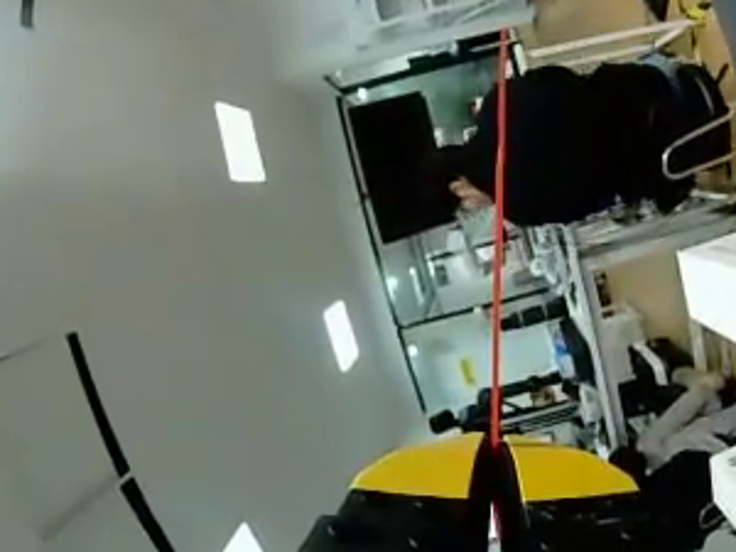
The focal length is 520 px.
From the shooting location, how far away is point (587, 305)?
177.9 cm

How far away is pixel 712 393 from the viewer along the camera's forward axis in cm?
191.6

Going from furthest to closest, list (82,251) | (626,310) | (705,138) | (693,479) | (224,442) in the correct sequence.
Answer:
(626,310), (224,442), (82,251), (693,479), (705,138)

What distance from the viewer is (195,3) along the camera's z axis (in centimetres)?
323.9

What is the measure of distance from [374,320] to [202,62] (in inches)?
142.77

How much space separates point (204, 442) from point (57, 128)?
5.421 ft

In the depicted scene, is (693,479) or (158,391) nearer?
(693,479)

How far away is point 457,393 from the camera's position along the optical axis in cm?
610.5

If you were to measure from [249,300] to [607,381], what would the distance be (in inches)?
94.14

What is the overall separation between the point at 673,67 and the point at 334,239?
15.002ft

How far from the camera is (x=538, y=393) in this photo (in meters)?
3.375

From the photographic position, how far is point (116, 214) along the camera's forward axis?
2.283m

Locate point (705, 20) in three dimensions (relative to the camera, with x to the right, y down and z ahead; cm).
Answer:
(121.1, -94.3, 143.8)

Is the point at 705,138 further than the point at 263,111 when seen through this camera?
No

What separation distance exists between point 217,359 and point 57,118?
1568 millimetres

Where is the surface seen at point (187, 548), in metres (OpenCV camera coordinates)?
(-0.906, 1.257, 2.078)

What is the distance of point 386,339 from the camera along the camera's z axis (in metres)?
6.150

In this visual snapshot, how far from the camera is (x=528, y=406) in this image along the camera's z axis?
3.198 m

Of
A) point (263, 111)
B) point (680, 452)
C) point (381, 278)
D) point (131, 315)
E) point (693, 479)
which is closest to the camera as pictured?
point (693, 479)

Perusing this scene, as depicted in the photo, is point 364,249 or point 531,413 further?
point 364,249

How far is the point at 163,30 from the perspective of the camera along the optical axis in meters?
2.818

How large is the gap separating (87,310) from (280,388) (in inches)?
72.45

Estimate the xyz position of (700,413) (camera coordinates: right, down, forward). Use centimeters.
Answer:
(143.3, 66.8, 191.3)
